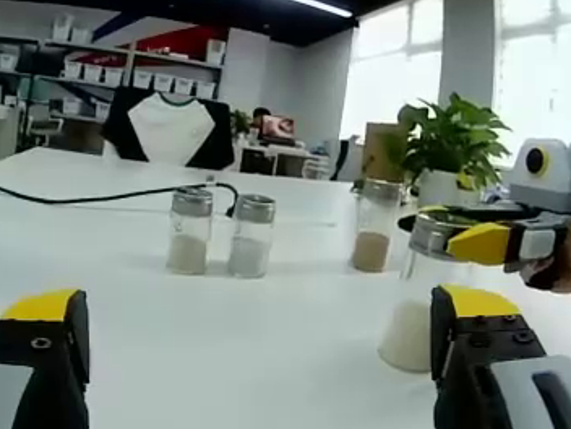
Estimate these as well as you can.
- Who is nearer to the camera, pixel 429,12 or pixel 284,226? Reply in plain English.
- pixel 284,226
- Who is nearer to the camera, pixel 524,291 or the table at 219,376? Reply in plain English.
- the table at 219,376
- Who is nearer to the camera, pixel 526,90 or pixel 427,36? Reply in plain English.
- pixel 526,90
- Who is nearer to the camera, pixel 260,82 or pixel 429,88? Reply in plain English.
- pixel 429,88
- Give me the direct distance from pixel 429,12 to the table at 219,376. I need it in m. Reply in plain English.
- 3.65 m
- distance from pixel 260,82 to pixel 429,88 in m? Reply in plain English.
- Approximately 2.93 m.
